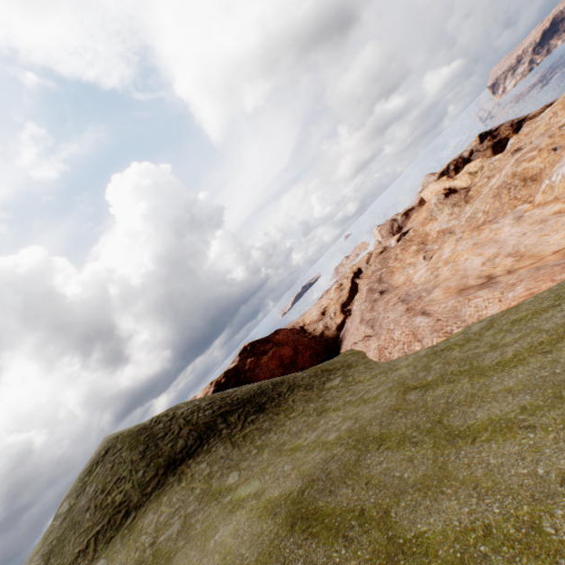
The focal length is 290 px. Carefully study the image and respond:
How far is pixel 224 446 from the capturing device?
17.4 m

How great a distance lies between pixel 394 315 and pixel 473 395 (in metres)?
14.2

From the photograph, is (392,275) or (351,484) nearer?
(351,484)

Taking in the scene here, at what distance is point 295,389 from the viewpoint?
2171 cm

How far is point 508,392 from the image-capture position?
7.42 metres

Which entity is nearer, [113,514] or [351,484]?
[351,484]

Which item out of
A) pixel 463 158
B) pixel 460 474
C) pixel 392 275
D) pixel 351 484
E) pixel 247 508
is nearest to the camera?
pixel 460 474

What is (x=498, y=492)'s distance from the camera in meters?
4.98

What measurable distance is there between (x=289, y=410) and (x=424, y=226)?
3427cm

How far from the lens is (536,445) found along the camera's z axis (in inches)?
210

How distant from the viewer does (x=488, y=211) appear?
25.9 m

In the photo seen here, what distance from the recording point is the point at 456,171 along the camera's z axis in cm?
7372

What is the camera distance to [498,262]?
1787 cm

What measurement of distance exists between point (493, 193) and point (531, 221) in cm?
881

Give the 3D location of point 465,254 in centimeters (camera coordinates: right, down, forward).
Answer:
(1354, -204, 2160)

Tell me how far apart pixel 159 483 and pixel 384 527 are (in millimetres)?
15568

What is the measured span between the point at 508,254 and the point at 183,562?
21768mm

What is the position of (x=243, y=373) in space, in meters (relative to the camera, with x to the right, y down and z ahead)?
(-4.65, 10.97, 34.87)

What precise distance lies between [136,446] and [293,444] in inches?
501

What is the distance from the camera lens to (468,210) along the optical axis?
33.4 m

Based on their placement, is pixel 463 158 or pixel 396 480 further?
pixel 463 158

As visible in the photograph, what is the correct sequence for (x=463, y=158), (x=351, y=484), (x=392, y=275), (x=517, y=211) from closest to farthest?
(x=351, y=484) → (x=517, y=211) → (x=392, y=275) → (x=463, y=158)

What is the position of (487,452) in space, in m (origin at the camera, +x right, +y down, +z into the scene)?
(4.22, 3.52, 6.03)
